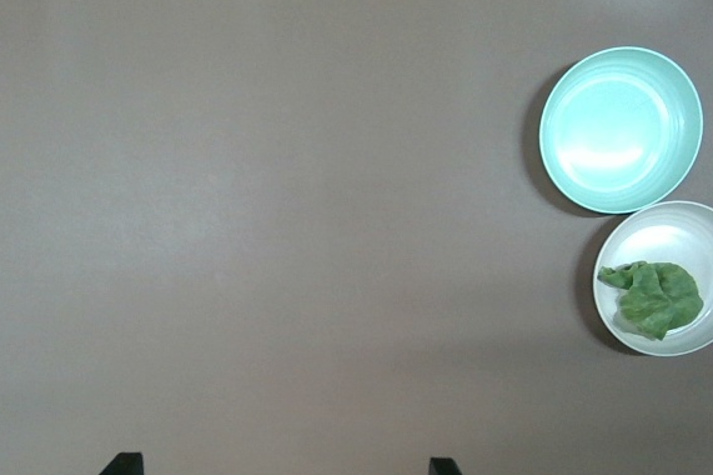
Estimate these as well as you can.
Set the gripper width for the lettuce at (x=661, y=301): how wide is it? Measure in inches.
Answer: roughly 3.8 in
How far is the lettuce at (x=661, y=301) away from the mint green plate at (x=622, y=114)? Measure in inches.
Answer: roughly 9.5 in
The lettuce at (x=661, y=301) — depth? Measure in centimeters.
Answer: roughly 60.8 cm
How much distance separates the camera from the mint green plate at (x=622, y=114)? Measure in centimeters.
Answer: roughly 60.6 cm
